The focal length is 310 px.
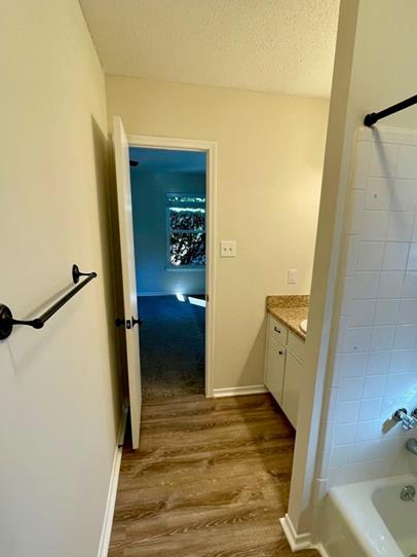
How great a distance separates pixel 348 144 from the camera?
110cm

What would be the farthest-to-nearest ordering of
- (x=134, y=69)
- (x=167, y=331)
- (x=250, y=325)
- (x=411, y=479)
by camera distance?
(x=167, y=331), (x=250, y=325), (x=134, y=69), (x=411, y=479)

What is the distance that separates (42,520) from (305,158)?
2.65 m

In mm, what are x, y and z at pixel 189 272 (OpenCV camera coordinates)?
(-379, -62, 6841)

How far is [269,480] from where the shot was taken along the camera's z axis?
1.79 meters

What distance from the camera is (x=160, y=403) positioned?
2.62 m

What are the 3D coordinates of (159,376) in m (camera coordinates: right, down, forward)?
(-0.48, 1.02, 3.08)

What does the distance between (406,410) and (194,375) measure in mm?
2111

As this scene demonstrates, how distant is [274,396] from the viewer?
2536mm

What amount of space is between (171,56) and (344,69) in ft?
4.01

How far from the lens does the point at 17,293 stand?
29.7 inches

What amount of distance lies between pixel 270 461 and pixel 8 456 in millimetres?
1777

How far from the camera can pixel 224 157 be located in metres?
2.42

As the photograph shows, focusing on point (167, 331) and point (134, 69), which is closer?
point (134, 69)

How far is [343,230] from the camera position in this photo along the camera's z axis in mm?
1132

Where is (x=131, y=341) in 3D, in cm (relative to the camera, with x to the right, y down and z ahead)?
(-50, 44, 205)

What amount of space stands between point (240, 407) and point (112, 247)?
5.48 feet

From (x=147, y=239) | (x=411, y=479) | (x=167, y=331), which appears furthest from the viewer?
(x=147, y=239)

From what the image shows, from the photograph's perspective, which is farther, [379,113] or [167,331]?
[167,331]

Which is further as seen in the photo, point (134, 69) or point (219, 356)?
point (219, 356)

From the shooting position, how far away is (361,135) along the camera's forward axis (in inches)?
42.8

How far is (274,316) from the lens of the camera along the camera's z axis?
2480 millimetres

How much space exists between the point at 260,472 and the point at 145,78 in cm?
273
